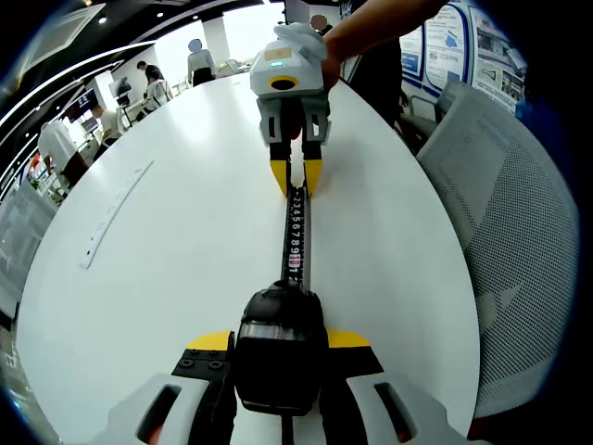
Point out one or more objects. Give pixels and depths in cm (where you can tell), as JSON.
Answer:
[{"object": "black tape measure case", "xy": [281, 347], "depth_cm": 7.4}, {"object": "white power strip", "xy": [114, 214]}]

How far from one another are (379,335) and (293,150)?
30.4 centimetres

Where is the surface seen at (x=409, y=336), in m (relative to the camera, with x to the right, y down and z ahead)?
(0.115, 0.095, 0.137)

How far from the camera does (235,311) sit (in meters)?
0.172

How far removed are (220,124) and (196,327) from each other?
49.2 centimetres

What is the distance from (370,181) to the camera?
0.846ft

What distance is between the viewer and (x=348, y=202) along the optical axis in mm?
237

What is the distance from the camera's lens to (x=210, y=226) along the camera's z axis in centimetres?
23.8

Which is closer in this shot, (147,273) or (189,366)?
(189,366)

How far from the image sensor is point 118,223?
0.274 m

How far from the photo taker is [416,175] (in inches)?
10.28

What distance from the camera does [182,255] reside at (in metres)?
0.217

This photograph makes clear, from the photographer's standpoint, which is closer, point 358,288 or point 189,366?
point 189,366

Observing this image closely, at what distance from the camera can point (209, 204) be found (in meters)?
0.262

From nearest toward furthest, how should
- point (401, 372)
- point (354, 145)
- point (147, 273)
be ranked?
point (401, 372) < point (147, 273) < point (354, 145)

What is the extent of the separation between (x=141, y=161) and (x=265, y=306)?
555 mm

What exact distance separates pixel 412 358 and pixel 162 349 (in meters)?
0.246

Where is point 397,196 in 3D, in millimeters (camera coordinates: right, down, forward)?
(157, -53, 237)
